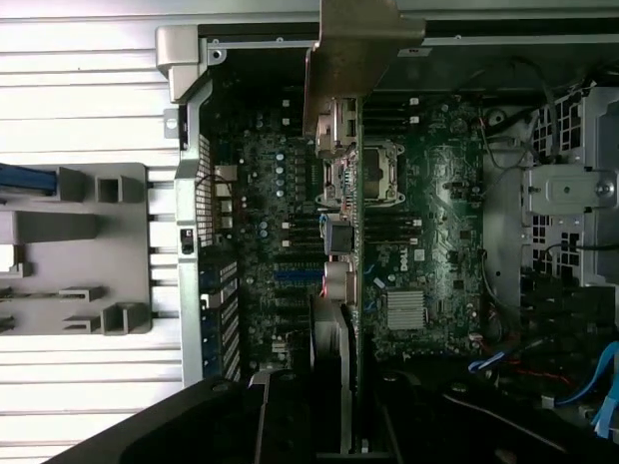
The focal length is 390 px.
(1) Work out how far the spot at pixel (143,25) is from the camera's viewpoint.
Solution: 18.4 in.
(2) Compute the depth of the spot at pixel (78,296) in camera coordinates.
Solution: 17.9 in.
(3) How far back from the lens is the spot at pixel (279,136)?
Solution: 17.9 in.
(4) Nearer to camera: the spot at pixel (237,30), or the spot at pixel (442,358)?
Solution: The spot at pixel (237,30).
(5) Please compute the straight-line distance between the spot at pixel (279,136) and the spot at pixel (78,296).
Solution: 11.8 in.
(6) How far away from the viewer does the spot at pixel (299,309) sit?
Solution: 18.1 in.
